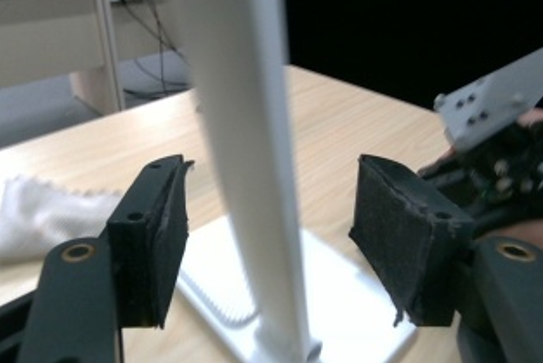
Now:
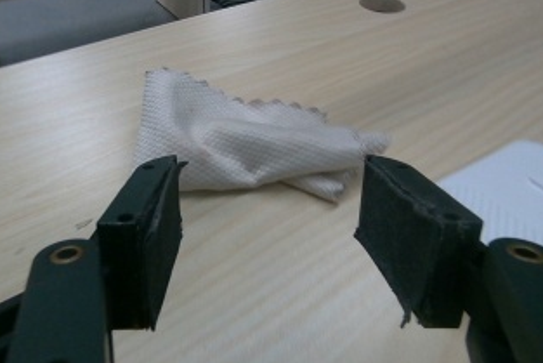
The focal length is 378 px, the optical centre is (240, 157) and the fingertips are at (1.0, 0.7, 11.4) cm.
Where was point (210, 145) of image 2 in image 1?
[46, 226]
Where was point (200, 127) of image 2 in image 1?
[39, 216]
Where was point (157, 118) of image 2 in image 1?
[6, 214]
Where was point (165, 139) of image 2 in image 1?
[9, 228]
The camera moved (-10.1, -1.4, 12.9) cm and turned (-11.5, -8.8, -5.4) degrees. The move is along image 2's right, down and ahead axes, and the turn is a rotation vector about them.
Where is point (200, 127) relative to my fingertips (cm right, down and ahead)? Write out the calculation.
In image 1: (39, 216)
Lens distortion: small
Without the rotation = (39, 216) rotated by (11.5, 8.8, 5.4) degrees = (109, 123)
Disparity in x = 109 − 200 = -91 px
Pixels from centre = 109 − 240 = -131 px
Depth = (focal length × move right − pixels from centre × move ahead) ÷ disparity = (378 × (-10.1) − (-131) × 12.9) ÷ (-91) = (-3817.8 − (-1689.9)) ÷ (-91) = -2127.9 ÷ (-91) = 23.4 cm
Right of the camera = (x − centre x) × depth ÷ focal length = (200 − 240) × 23.4 ÷ 378 = -2.5 cm
Down from the camera = (y − centre y) × depth ÷ focal length = (127 − 157) × 23.4 ÷ 378 = -1.9 cm
Offset = (right, down, depth) − fingertips = (-2.5, -1.9, 23.4) − (1.0, 0.7, 11.4) = (-3.5, -2.6, 12.0) cm
Between the fingers? no
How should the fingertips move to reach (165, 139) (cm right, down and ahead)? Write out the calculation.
In image 1: (9, 228)
Lens distortion: small
Without the rotation = (9, 228) rotated by (11.5, 8.8, 5.4) degrees = (83, 131)
Disparity in x = 83 − 165 = -82 px
Pixels from centre = 83 − 240 = -157 px
Depth = (focal length × move right − pixels from centre × move ahead) ÷ disparity = (378 × (-10.1) − (-157) × 12.9) ÷ (-82) = (-3817.8 − (-2025.3)) ÷ (-82) = -1792.5 ÷ (-82) = 21.9 cm
Right of the camera = (x − centre x) × depth ÷ focal length = (165 − 240) × 21.9 ÷ 378 = -4.3 cm
Down from the camera = (y − centre y) × depth ÷ focal length = (139 − 157) × 21.9 ÷ 378 = -1.0 cm
Offset = (right, down, depth) − fingertips = (-4.3, -1.0, 21.9) − (1.0, 0.7, 11.4) = (-5.3, -1.7, 10.5) cm
Between the fingers? no
